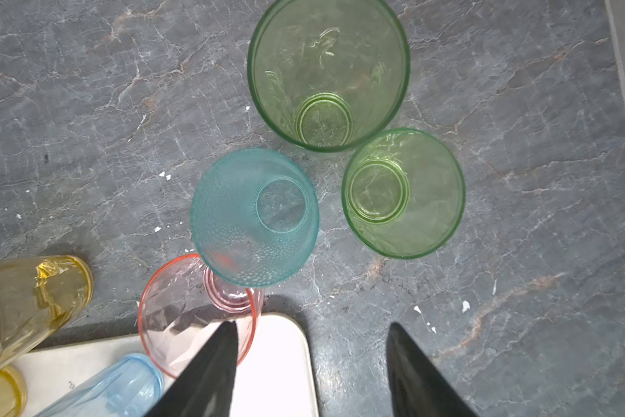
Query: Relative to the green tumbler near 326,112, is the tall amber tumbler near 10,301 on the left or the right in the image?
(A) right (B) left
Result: (B) left
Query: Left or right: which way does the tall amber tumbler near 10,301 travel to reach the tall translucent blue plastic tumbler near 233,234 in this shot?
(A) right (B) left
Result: (A) right
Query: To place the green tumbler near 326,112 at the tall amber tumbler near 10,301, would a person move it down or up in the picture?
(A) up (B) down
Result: (B) down
